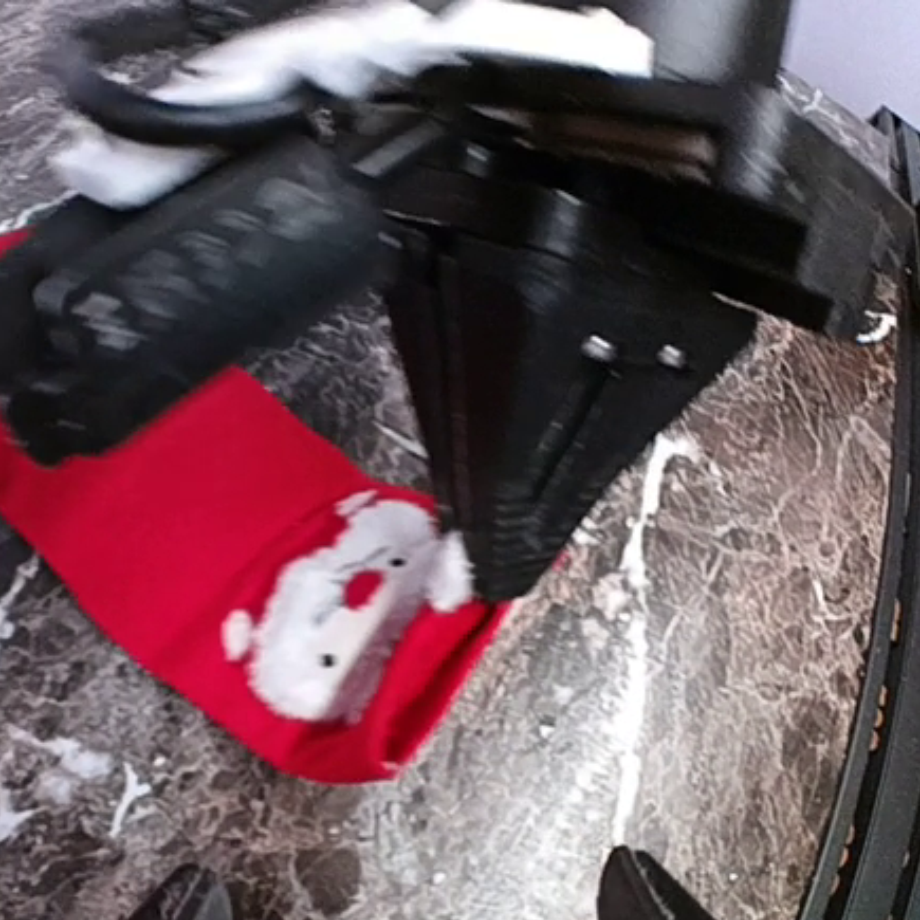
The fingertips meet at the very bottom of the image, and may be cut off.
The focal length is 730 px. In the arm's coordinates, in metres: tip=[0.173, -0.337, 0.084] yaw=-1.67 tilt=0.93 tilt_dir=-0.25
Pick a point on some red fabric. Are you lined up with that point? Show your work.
Red fabric: at (174, 529)
Going straight down, the gripper lands at: (347, 882)
Gap right in the picture ≈ -0.047 m
Gap up in the picture ≈ 0.085 m
Picture right, in the arm's axes = (cos(yaw), sin(yaw)) = (cos(-1.67), sin(-1.67)) = (-0.099, -0.995)
Picture up, in the arm's axes = (-sin(yaw), cos(yaw)) = (0.995, -0.099)
Move = gap right × picture right + gap up × picture up = -0.047 × (-0.099, -0.995) + 0.085 × (0.995, -0.099) = (0.089, 0.038) m
Goal = tip + move = (0.173, -0.337) + (0.089, 0.038) = (0.262, -0.299) m
Distance to move = √(0.089² + 0.038²) = 0.097 m
Lined up (within 0.02 m)? 0.097 ≥ 0.02, so no
